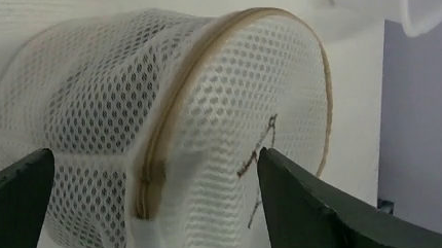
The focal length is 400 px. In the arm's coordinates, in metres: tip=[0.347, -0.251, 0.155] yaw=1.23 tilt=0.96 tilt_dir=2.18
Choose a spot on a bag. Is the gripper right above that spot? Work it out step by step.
Bag: at (187, 152)
Going straight down, the gripper lands at: (161, 150)
Gap right in the image ≈ 0.011 m
Gap up in the image ≈ -0.001 m
Image right, in the arm's axes = (cos(yaw), sin(yaw)) = (cos(1.23), sin(1.23)) = (0.334, 0.942)
Image up, in the arm's axes = (-sin(yaw), cos(yaw)) = (-0.942, 0.334)
Move = gap right · image right + gap up · image up = 0.011 · (0.334, 0.942) + (-0.001) · (-0.942, 0.334) = (0.005, 0.010) m
Target = tip + move = (0.347, -0.251) + (0.005, 0.010) = (0.352, -0.241) m
Distance to move = √(0.005² + 0.010²) = 0.011 m
Lined up (within 0.02 m)? 0.011 < 0.02, so yes
